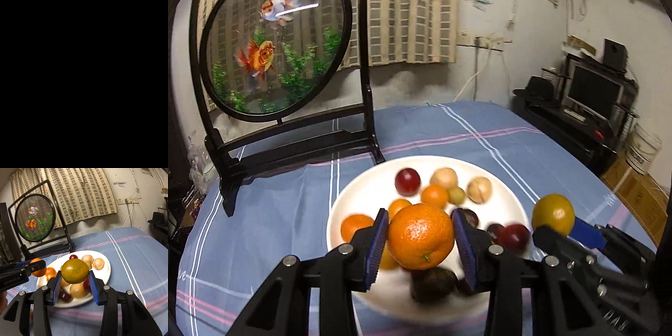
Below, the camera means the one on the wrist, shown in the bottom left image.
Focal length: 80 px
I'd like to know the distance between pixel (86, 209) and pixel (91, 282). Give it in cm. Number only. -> 90.9
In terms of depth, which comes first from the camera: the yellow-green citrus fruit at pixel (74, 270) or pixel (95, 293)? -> pixel (95, 293)
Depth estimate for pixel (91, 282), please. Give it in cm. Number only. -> 10.0
